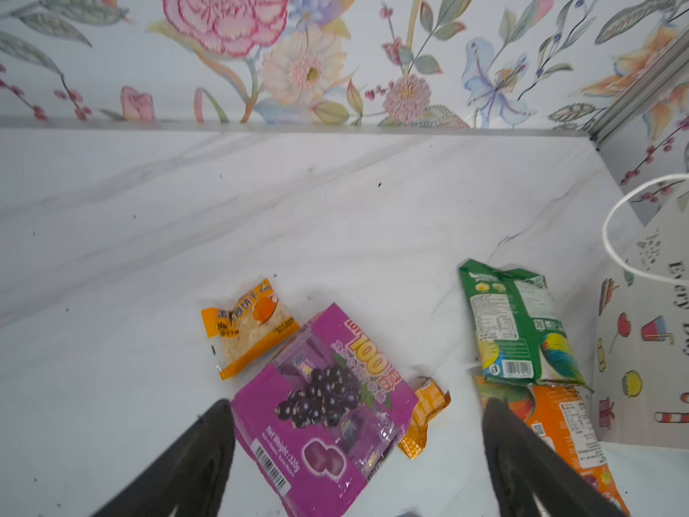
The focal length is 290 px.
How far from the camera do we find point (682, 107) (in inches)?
19.45

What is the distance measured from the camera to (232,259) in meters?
0.394

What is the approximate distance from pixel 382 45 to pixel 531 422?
0.525 metres

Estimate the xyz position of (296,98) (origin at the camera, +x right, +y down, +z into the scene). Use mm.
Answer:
(-81, -259, 502)

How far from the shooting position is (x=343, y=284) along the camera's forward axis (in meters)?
0.396

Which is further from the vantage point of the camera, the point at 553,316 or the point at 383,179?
the point at 383,179

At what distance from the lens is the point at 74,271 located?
0.368 meters

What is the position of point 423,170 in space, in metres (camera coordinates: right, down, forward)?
(0.140, -0.145, 0.500)

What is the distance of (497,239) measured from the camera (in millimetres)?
457

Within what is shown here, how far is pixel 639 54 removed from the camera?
19.40 inches

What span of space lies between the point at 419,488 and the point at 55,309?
44.6 cm

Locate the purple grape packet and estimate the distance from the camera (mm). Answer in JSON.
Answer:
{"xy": [321, 403], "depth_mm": 279}

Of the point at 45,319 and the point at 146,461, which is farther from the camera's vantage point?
the point at 45,319

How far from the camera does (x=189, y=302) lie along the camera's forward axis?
367 mm

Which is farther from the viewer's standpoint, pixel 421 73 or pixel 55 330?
pixel 421 73

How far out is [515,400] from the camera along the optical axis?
330mm

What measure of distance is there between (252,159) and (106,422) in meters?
0.354

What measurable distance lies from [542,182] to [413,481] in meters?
0.510
